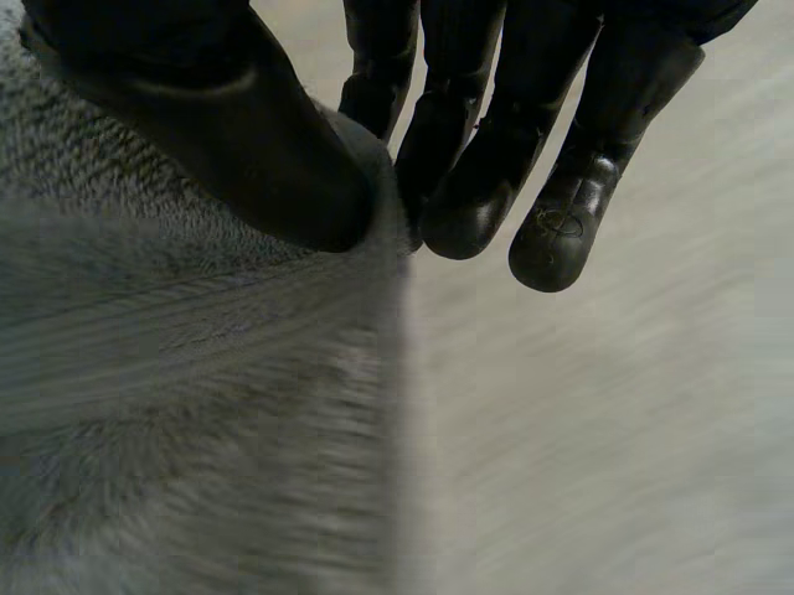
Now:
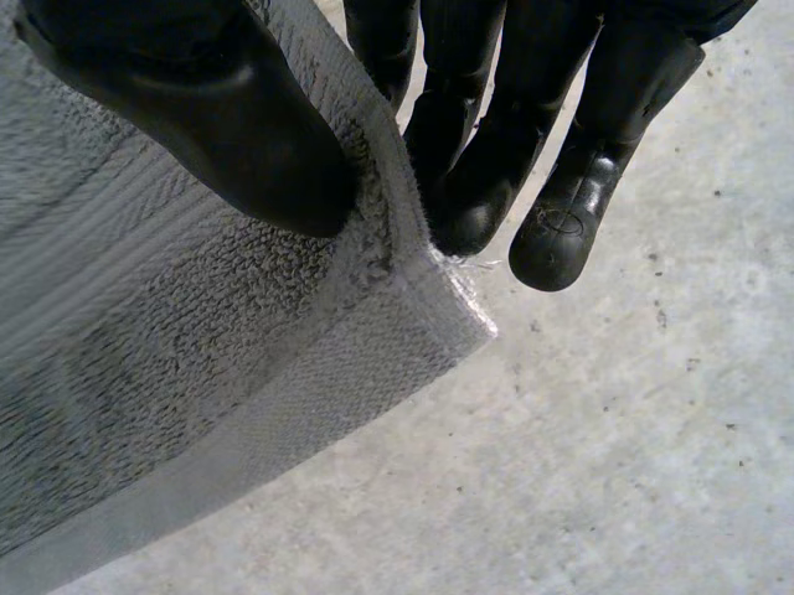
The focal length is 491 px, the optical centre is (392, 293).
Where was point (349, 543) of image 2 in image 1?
out of view
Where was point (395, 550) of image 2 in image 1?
out of view
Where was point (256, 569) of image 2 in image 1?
out of view
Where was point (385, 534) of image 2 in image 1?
out of view
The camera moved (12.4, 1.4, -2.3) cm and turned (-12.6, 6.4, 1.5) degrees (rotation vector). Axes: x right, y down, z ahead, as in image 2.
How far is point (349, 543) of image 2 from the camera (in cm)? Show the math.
Match in image 1: out of view, so can't triangulate
Estimated depth ≈ 59.4 cm
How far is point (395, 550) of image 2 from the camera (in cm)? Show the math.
Match in image 1: out of view, so can't triangulate
Estimated depth ≈ 60.4 cm
